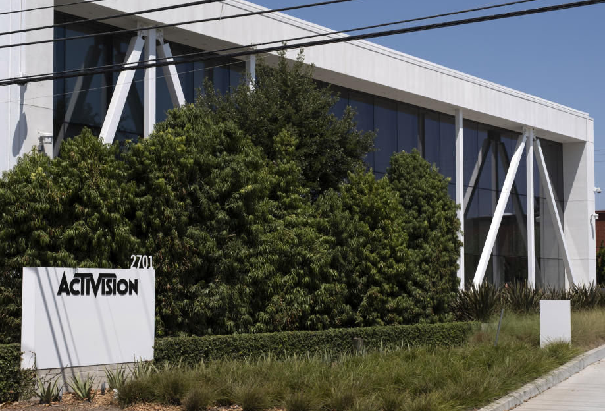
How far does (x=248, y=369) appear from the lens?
1324 centimetres

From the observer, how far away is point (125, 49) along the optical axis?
22824mm

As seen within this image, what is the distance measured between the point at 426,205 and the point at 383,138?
29.1ft

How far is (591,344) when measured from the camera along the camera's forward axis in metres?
21.6

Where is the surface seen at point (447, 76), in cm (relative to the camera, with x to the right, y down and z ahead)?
(639, -565, 3343)

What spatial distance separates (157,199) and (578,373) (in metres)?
10.00

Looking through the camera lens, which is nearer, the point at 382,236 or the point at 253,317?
the point at 253,317

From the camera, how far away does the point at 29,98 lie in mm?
19369

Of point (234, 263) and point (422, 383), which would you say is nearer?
point (422, 383)

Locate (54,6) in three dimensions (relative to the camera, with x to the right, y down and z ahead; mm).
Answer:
(-6698, -5389, 20622)

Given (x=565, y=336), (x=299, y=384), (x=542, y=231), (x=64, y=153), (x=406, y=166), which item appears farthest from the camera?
(x=542, y=231)

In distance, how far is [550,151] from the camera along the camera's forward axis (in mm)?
41697

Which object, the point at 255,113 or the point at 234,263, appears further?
the point at 255,113

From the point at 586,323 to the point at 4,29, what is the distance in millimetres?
18520

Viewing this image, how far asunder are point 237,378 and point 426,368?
11.7 feet

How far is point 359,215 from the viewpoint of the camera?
2120cm

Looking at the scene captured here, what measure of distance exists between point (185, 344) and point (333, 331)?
4.58 m

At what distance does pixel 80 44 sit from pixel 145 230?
8189 millimetres

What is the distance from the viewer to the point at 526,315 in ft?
86.9

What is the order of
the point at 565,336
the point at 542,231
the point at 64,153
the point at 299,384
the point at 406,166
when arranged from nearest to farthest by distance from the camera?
the point at 299,384, the point at 64,153, the point at 565,336, the point at 406,166, the point at 542,231

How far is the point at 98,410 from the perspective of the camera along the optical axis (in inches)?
444

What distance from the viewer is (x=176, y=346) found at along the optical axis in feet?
48.5

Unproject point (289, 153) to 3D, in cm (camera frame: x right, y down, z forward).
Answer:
(-35, -136, 2010)
